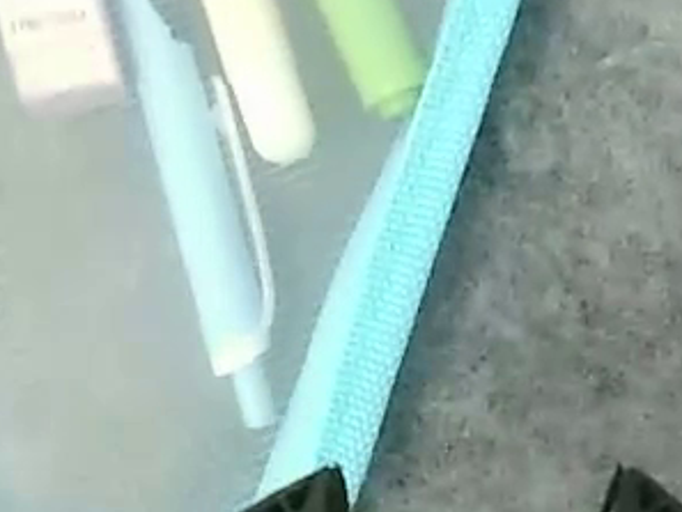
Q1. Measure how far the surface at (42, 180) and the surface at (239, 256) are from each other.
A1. Straight-line distance, the surface at (42, 180) to the surface at (239, 256): 3.7 centimetres.

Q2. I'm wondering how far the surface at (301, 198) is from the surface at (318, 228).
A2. Taking depth into account, the surface at (318, 228) and the surface at (301, 198) are 0.6 centimetres apart.

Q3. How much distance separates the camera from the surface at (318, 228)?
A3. The estimated depth of the surface at (318, 228) from the camera is 18.8 centimetres.

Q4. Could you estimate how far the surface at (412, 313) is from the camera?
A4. Measured from the camera, the surface at (412, 313) is 17.9 centimetres away.

